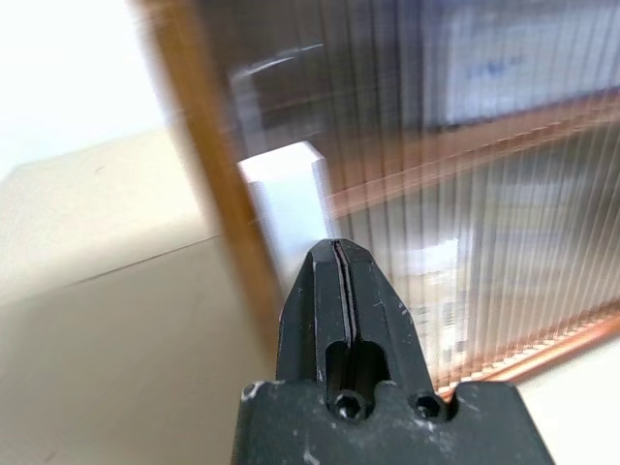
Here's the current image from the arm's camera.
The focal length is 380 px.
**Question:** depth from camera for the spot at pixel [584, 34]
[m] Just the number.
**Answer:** 0.134

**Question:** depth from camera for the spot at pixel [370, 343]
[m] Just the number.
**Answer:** 0.069

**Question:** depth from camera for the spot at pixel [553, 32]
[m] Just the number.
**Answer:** 0.132

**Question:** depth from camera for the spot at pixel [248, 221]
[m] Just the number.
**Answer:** 0.104

